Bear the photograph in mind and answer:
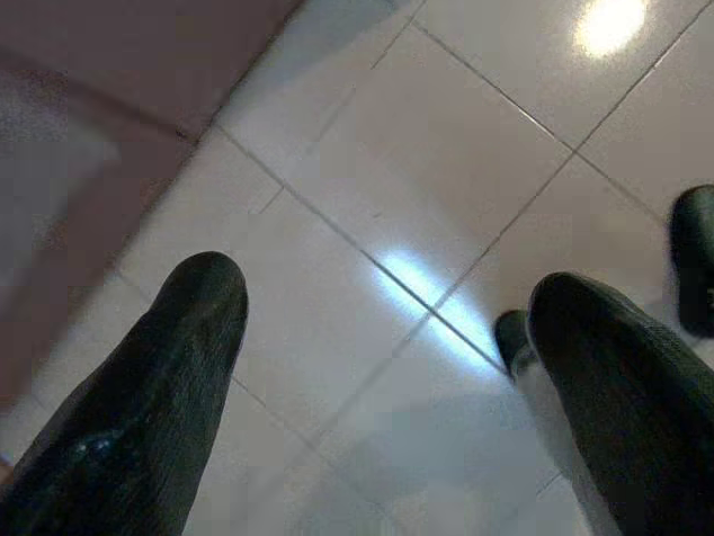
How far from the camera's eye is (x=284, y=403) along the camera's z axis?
0.688 m

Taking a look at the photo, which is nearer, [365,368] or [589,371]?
[589,371]

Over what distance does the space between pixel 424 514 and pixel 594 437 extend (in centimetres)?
68.9

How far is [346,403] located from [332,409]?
0.073 feet

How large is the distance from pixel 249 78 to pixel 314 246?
0.844 feet

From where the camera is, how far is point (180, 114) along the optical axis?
0.592 m

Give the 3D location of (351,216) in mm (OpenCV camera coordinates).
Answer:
(-7, -73, 654)

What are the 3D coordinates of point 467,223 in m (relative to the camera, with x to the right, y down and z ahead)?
(0.154, -0.062, 0.633)

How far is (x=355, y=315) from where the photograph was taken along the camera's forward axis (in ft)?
2.186

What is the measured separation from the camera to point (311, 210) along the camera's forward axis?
26.04 inches

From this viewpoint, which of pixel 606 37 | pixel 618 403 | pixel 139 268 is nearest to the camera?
pixel 618 403

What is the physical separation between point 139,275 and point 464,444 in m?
0.549

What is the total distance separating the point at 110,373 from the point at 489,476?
2.305 ft

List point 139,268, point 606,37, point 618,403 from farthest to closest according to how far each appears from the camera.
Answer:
point 139,268, point 606,37, point 618,403

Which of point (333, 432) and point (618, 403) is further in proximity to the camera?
point (333, 432)

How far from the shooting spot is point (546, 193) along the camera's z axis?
0.615m

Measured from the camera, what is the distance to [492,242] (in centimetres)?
63.0

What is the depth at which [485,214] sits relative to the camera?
0.628 metres

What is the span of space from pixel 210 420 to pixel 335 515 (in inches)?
27.80

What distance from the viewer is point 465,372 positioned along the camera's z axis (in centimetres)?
65.4

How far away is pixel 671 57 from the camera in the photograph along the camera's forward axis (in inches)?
22.89

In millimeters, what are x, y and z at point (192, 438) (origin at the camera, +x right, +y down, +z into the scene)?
(-26, 27, 72)
